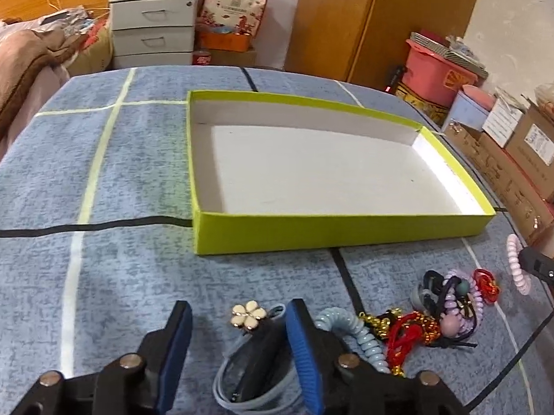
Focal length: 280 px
**Question:** For moving the white flower clip to the green tray at 332,232, state the direction in the image: up or down.
**Answer:** up

**Question:** With the gripper fingers opening to 3 cm, is the white flower clip narrow enough to fit between them?
**Answer:** yes

